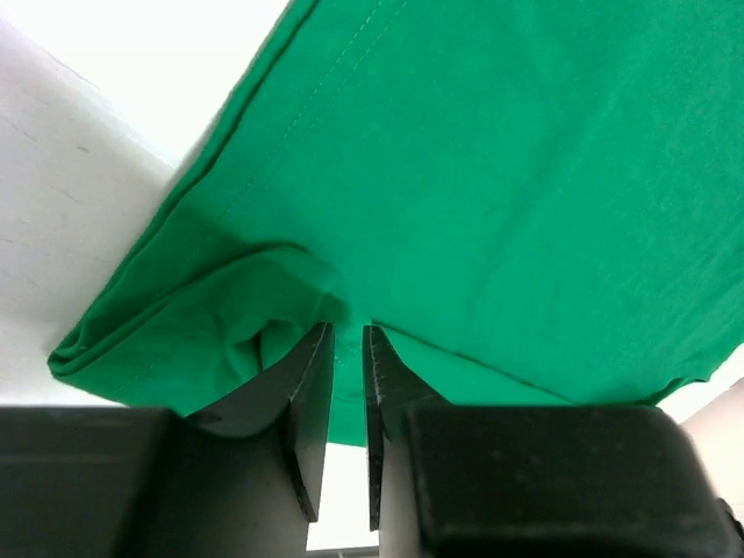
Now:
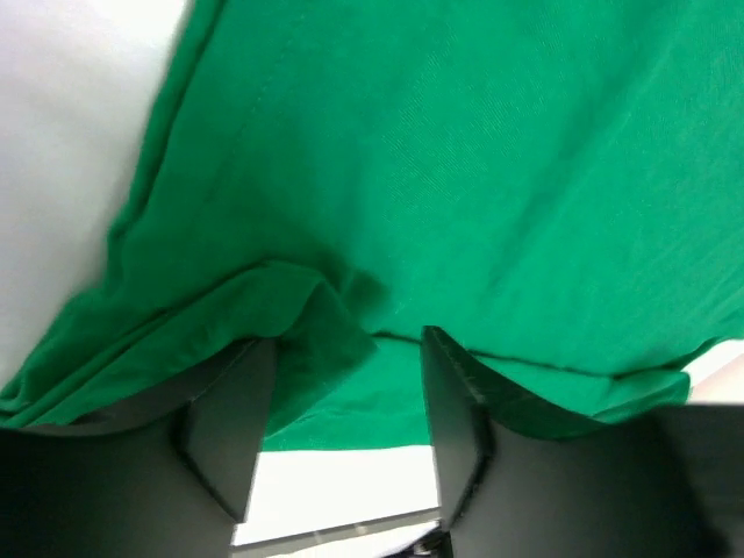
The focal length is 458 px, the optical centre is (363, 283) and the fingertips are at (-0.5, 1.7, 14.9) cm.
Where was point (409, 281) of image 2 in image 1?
[407, 278]
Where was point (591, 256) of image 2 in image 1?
[563, 275]
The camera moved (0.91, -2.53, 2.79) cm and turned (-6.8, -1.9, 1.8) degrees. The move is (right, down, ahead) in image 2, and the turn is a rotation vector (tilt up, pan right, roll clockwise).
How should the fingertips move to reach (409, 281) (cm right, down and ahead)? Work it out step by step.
In image 1: (407, 278)
Lens distortion: small
Without the rotation = (407, 278) rotated by (6.8, 1.9, -1.8) degrees = (422, 222)
Disparity in y = 222 - 281 = -59 px
Pixels from centre = 222 - 283 = -61 px
Depth = (focal length * move down - pixels from centre * move ahead) / disparity = (458 * (-2.53) - (-61) * 2.79) / (-59) = (-1158.74 - (-170.19)) / (-59) = -988.55 / (-59) = 16.8 cm
Right of the camera = (x - centre x) * depth / focal length = (409 - 363) * 16.8 / 458 = 1.7 cm
Down from the camera = (y - centre y) * depth / focal length = (281 - 283) * 16.8 / 458 = -0.1 cm
Offset = (right, down, depth) - fingertips = (1.7, -0.1, 16.8) - (-0.5, 1.7, 14.9) = (2.2, -1.8, 1.9) cm
Would closing now pinch that exact spot? no
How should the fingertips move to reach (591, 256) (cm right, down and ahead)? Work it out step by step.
In image 1: (563, 275)
Lens distortion: small
Without the rotation = (563, 275) rotated by (6.8, 1.9, -1.8) degrees = (582, 213)
Disparity in y = 213 - 256 = -43 px
Pixels from centre = 213 - 283 = -70 px
Depth = (focal length * move down - pixels from centre * move ahead) / disparity = (458 * (-2.53) - (-70) * 2.79) / (-43) = (-1158.74 - (-195.3)) / (-43) = -963.44 / (-43) = 22.4 cm
Right of the camera = (x - centre x) * depth / focal length = (591 - 363) * 22.4 / 458 = 11.2 cm
Down from the camera = (y - centre y) * depth / focal length = (256 - 283) * 22.4 / 458 = -1.3 cm
Offset = (right, down, depth) - fingertips = (11.2, -1.3, 22.4) - (-0.5, 1.7, 14.9) = (11.7, -3.0, 7.5) cm
Would closing now pinch that exact spot? no
